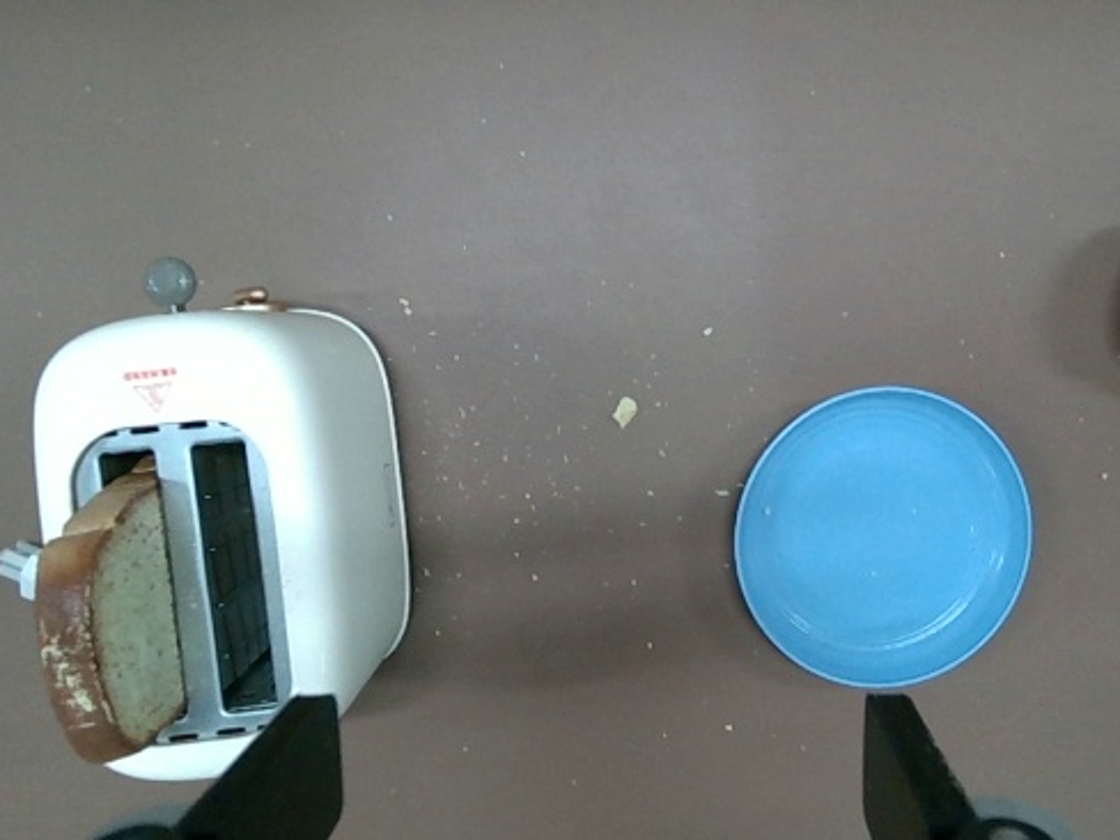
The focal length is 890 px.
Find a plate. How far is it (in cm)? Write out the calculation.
Location: (887, 506)
Edges: (775, 644), (989, 430)
Apparent span = √((989 − 775)² + (644 − 430)²) = 303 px
Physical span ≈ 19.7 cm
Depth = focal length × physical span / apparent span = 890 × 19.7 / 303 = 57.9 cm
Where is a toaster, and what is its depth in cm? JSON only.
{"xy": [258, 407], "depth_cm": 40.9}
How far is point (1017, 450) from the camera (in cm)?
60.2
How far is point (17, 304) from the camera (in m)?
0.551
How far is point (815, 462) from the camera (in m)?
0.587
